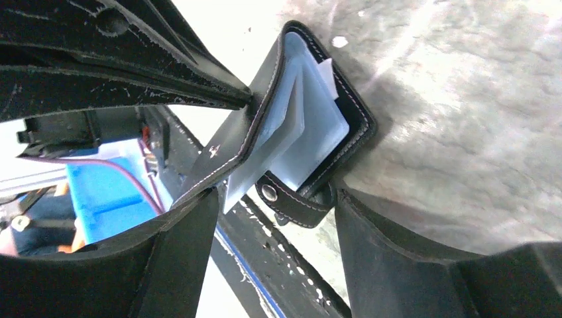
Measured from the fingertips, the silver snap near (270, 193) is 9 mm away.
